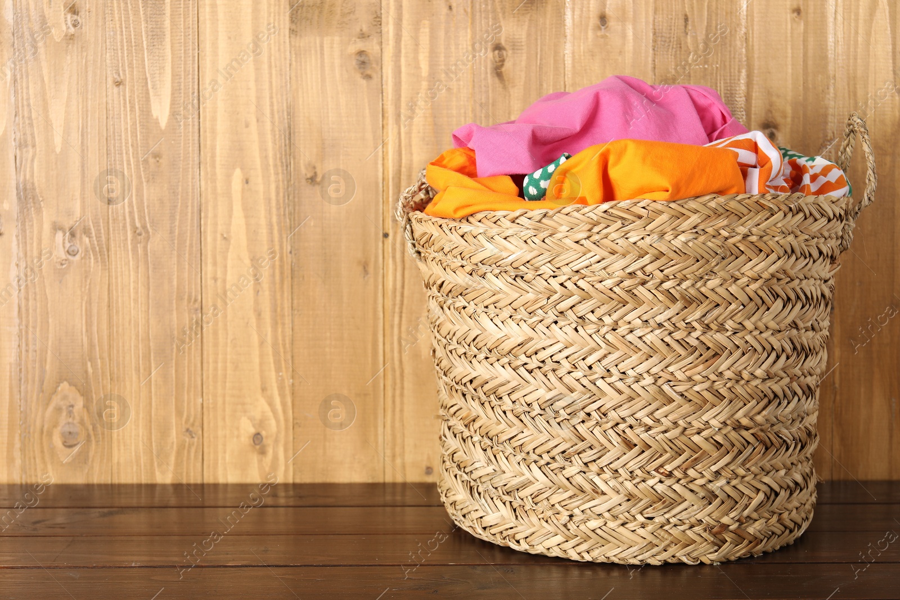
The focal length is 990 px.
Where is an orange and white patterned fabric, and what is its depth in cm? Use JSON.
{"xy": [782, 167], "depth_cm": 98.4}
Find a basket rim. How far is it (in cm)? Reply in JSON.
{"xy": [646, 202], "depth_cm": 89.6}
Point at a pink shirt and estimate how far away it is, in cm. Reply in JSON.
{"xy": [598, 124], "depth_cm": 101.7}
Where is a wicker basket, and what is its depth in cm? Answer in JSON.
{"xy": [634, 368], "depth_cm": 91.3}
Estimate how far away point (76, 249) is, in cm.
122.3
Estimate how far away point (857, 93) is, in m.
1.236
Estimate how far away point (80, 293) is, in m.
1.226
